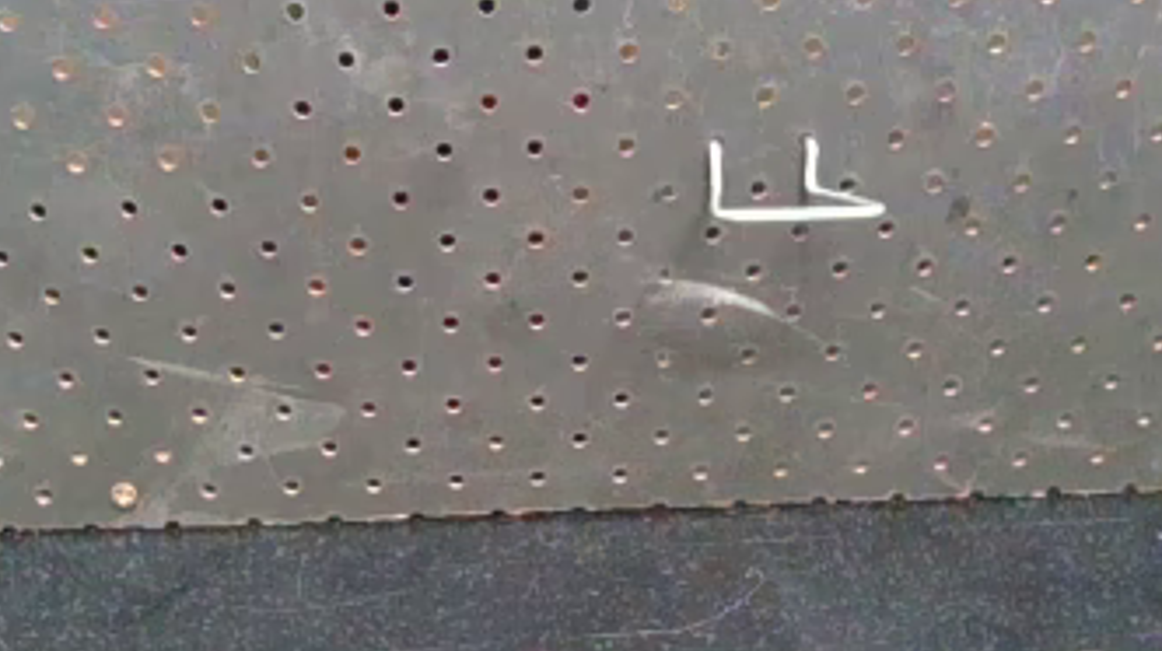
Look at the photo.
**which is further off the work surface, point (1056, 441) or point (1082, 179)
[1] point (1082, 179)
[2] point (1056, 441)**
1

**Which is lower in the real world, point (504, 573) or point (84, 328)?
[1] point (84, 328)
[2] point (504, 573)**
2

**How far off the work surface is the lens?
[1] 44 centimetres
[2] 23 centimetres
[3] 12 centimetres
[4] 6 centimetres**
2

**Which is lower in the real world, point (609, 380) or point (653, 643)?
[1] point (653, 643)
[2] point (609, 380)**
1

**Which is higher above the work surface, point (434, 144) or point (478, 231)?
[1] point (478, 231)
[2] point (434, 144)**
2

